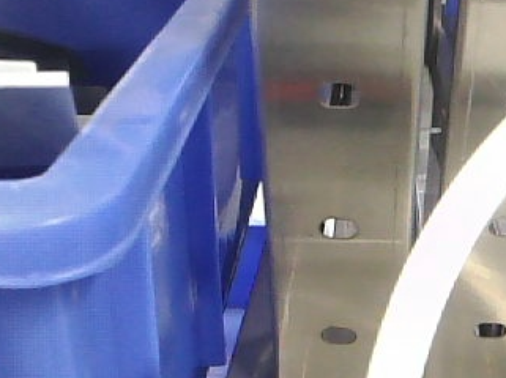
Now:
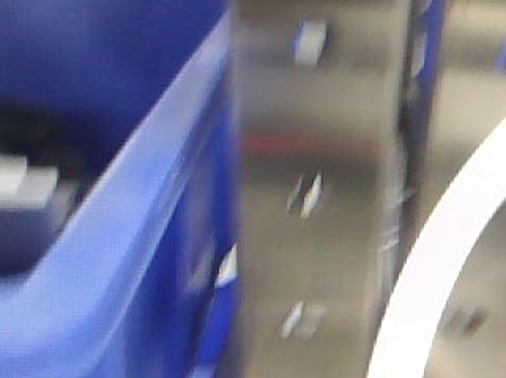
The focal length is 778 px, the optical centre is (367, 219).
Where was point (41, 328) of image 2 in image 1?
[61, 221]
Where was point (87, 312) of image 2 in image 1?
[108, 206]
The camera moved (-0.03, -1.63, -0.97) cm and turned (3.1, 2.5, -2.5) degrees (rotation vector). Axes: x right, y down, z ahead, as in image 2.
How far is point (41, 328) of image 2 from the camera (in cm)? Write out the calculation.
Match in image 1: (61, 221)
Lens distortion: small
Corrected for the turn = (61, 221) rotated by (-3.1, -2.5, 2.5) degrees = (20, 249)
Shift in y = 249 - 328 = -79 px
Pixels from centre = 249 - 219 = 30 px
Depth = (focal length · move down - pixels from centre · move ahead) / shift = (778 · (-1.63) - 30 · (-0.97)) / (-79) = (-1268.14 - (-29.1)) / (-79) = -1239.04 / (-79) = 15.7 cm
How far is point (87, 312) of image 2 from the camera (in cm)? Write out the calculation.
Match in image 1: (108, 206)
Lens distortion: small
Corrected for the turn = (108, 206) rotated by (-3.1, -2.5, 2.5) degrees = (70, 236)
Shift in y = 236 - 312 = -76 px
Pixels from centre = 236 - 219 = 17 px
Depth = (focal length · move down - pixels from centre · move ahead) / shift = (778 · (-1.63) - 17 · (-0.97)) / (-76) = (-1268.14 - (-16.49)) / (-76) = -1251.65 / (-76) = 16.5 cm
